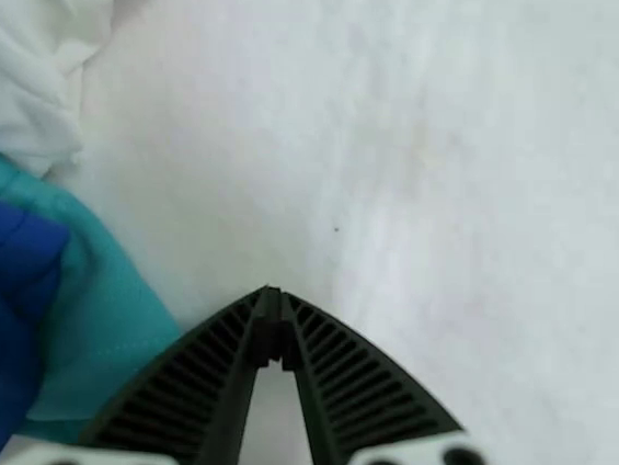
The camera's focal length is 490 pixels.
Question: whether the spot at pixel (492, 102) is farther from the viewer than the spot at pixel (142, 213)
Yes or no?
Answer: no

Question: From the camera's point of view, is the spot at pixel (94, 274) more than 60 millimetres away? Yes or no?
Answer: yes

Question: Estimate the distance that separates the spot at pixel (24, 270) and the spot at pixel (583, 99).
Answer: Roughly 144 millimetres.

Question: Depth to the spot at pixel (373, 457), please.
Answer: The depth is 74 millimetres.

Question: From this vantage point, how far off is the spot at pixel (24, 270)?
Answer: 126 millimetres or so.

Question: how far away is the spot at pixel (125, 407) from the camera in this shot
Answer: Roughly 88 millimetres.

